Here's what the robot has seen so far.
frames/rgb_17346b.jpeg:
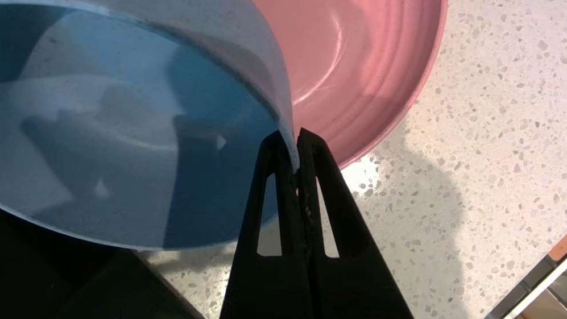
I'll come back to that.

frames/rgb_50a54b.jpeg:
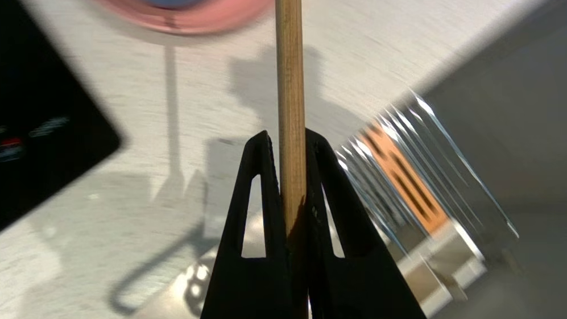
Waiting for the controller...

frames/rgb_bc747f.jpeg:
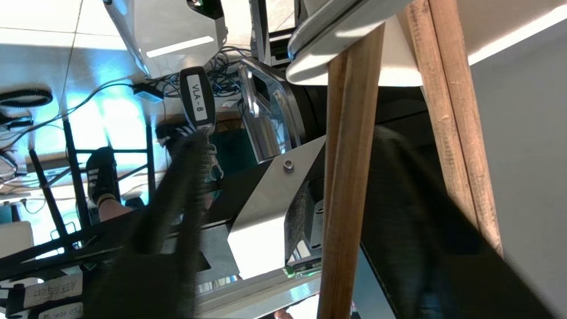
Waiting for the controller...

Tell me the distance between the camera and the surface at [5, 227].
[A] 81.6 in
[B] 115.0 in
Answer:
[A] 81.6 in
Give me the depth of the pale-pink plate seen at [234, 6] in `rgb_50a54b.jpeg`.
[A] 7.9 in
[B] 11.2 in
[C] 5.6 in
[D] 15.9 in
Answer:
[B] 11.2 in
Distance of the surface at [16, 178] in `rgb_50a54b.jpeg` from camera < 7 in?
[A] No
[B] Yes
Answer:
[A] No
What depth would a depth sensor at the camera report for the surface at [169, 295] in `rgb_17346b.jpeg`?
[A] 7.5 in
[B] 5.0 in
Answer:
[A] 7.5 in
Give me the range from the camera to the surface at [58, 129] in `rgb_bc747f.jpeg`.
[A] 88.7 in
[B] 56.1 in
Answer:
[B] 56.1 in
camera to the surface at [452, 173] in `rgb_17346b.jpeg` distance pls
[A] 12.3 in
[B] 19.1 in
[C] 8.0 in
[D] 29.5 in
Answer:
[C] 8.0 in
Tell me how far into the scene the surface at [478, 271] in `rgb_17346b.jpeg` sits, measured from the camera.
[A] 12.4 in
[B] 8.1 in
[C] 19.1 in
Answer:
[B] 8.1 in
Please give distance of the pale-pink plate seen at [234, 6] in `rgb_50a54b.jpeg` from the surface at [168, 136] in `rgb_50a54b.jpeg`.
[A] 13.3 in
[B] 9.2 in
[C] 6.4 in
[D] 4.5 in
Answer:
[D] 4.5 in
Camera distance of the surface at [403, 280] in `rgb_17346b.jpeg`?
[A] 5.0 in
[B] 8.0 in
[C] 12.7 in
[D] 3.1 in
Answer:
[B] 8.0 in
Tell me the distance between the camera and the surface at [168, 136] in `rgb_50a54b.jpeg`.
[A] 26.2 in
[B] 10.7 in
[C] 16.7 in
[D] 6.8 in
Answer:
[B] 10.7 in
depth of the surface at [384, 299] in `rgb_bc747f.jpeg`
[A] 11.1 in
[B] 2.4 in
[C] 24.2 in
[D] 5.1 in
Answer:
[A] 11.1 in
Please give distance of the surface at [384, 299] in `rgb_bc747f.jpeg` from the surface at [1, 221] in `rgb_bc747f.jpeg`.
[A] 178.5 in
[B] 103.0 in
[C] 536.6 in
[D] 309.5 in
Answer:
[B] 103.0 in
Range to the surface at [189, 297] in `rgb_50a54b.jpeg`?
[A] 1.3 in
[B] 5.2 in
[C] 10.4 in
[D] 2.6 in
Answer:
[C] 10.4 in
